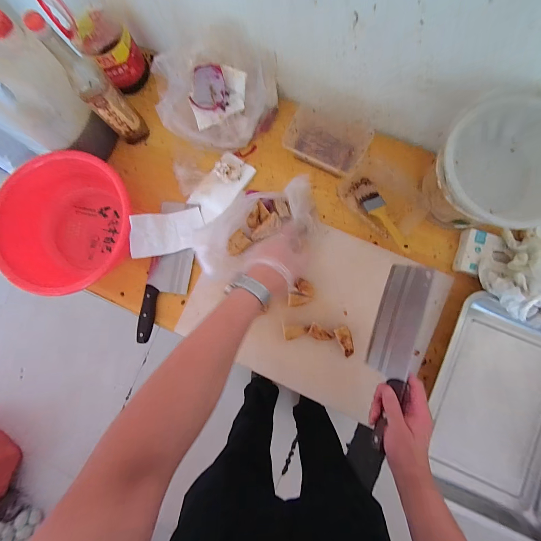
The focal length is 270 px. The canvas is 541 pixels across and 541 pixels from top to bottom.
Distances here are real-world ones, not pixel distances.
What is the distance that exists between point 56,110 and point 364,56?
579 mm

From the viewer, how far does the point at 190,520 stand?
1.699 ft

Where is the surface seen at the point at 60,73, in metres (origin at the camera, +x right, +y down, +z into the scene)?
(-0.381, -0.357, 0.489)

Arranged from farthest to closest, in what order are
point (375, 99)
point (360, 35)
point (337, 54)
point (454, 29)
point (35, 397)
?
1. point (35, 397)
2. point (375, 99)
3. point (337, 54)
4. point (360, 35)
5. point (454, 29)

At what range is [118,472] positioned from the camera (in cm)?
23.3

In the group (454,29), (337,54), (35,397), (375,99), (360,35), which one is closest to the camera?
(454,29)

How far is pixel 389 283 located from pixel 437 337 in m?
0.178

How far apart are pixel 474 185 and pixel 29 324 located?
1876 millimetres

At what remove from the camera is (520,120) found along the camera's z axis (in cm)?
42.4

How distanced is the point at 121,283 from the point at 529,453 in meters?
0.912

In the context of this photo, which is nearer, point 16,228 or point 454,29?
point 454,29

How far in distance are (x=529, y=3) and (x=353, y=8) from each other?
21.5cm

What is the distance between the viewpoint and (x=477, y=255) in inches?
21.34

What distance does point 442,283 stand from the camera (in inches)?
21.76

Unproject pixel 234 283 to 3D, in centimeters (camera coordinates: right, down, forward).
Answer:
(-5.3, 2.0, 39.8)

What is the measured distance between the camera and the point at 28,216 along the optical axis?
22.53 inches

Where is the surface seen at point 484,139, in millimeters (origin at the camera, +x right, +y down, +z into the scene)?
(356, -218, 448)

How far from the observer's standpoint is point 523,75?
1.259ft

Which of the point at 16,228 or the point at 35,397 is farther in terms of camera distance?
the point at 35,397

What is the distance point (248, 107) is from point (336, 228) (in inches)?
12.49

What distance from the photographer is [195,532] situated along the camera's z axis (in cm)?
50.9

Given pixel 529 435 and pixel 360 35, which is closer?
pixel 360 35

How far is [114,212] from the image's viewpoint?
0.634m
